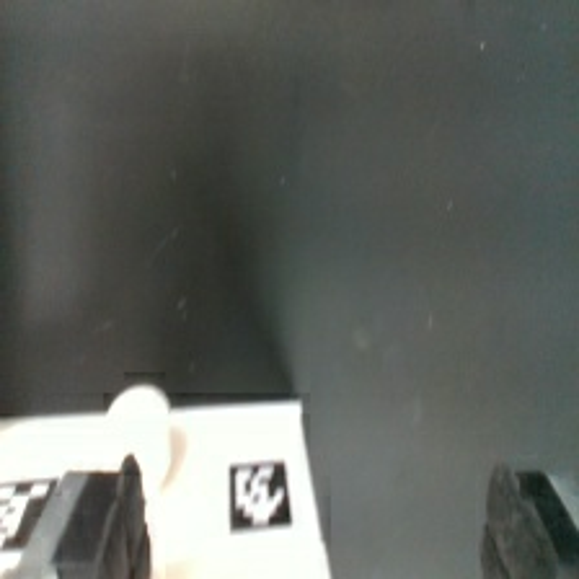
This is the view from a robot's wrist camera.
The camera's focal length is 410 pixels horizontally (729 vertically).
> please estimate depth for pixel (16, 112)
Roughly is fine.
0.13m or so.
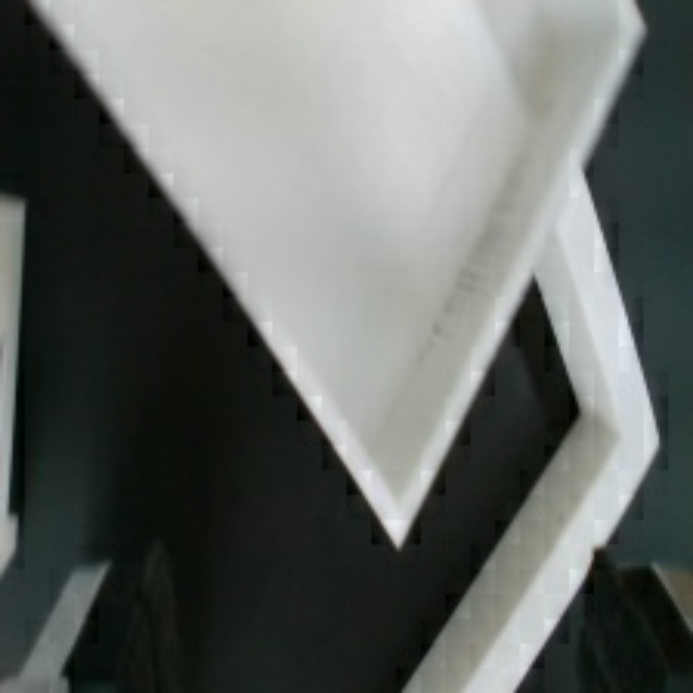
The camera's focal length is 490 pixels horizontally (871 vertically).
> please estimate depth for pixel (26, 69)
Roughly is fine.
0.19m or so.
